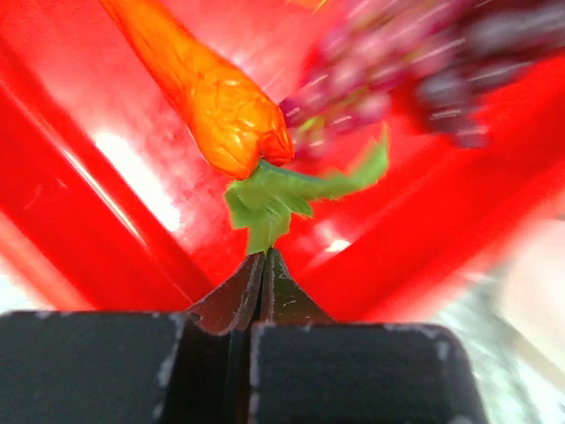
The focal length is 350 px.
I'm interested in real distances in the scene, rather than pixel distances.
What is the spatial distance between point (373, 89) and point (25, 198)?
0.560ft

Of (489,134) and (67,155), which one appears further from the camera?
(489,134)

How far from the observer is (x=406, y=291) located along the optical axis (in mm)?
162

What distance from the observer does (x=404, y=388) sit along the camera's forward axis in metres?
0.030

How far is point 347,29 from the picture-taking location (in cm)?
16.6

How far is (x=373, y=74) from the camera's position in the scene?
17.2cm

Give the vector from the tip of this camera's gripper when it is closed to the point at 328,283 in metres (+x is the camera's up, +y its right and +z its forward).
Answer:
(-0.024, 0.034, 0.057)

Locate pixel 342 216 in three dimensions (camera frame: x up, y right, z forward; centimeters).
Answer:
(-0.2, 3.9, 22.0)

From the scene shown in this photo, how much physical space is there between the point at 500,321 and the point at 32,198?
305 mm

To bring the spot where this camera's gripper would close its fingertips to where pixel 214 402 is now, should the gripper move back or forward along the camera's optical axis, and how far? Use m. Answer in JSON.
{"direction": "back", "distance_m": 0.096}

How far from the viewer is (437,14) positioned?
0.166m

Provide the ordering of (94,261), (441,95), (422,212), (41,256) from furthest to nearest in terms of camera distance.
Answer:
(422,212) → (441,95) → (94,261) → (41,256)

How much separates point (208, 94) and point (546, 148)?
17.9 cm

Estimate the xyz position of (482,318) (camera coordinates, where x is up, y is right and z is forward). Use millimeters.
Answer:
(-77, 148, 252)

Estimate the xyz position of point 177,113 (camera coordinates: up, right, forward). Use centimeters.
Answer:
(5.7, -6.0, 19.7)

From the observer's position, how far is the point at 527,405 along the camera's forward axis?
27.2cm

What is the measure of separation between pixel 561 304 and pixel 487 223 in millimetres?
82

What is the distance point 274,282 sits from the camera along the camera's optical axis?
0.101 m

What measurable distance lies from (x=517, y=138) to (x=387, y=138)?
77 mm

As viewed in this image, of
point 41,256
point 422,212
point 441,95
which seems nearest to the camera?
point 41,256

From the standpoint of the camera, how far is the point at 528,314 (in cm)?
21.7

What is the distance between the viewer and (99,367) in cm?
3.0

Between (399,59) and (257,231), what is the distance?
109 mm

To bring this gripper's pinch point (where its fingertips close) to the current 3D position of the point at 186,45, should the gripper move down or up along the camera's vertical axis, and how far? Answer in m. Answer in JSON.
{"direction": "up", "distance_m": 0.080}

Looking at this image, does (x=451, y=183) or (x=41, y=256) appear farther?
(x=451, y=183)

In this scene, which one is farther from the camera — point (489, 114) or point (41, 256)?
point (489, 114)

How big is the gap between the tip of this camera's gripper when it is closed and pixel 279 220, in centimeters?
1.6
